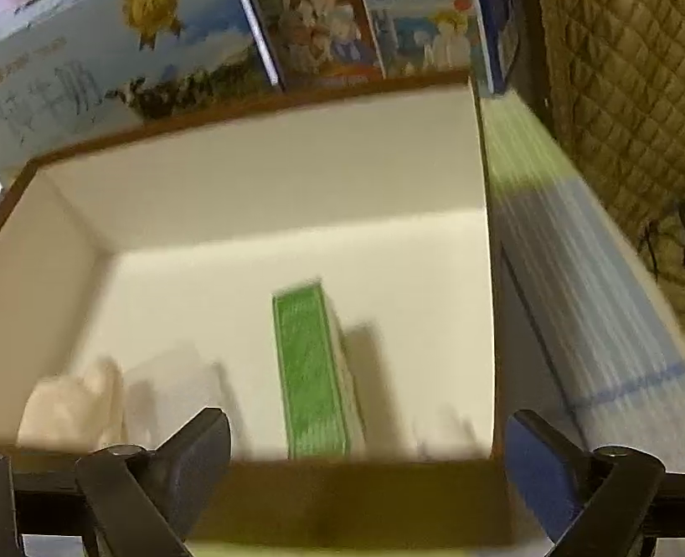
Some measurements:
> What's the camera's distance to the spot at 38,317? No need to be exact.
approx. 44 centimetres
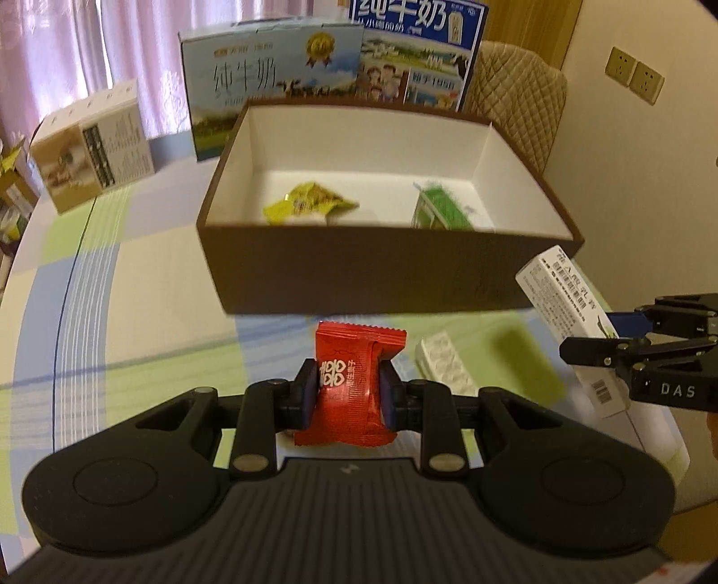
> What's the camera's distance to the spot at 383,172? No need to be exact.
approx. 48 centimetres
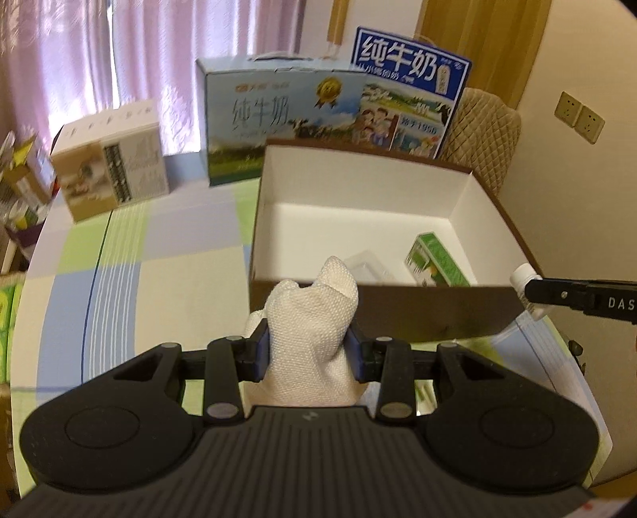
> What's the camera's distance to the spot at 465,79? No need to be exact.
approx. 44 centimetres
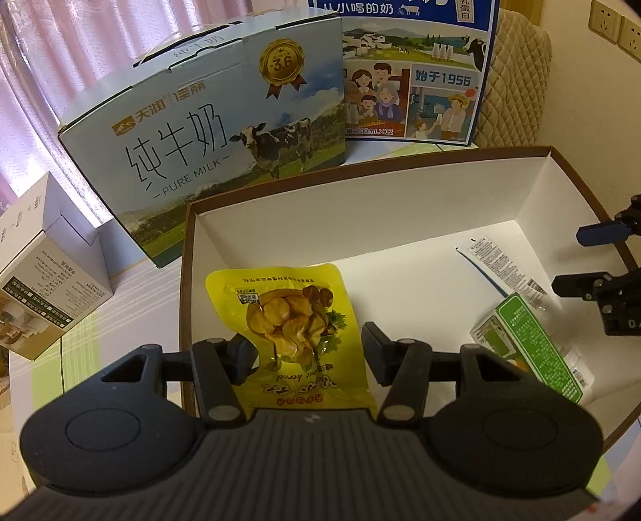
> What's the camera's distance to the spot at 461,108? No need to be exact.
approx. 34 centimetres
